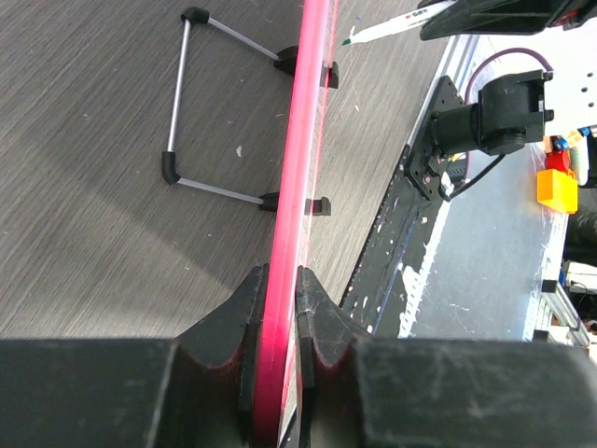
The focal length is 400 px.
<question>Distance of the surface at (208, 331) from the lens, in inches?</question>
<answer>Approximately 3.3 in</answer>
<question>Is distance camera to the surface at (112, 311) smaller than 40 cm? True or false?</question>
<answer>True</answer>
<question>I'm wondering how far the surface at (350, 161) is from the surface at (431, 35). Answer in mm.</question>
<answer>Approximately 197 mm</answer>
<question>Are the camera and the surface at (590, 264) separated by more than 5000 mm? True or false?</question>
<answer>False</answer>
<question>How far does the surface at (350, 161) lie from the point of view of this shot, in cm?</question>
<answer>Approximately 47.2 cm</answer>
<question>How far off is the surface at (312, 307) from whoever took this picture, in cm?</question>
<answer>Approximately 10.1 cm</answer>
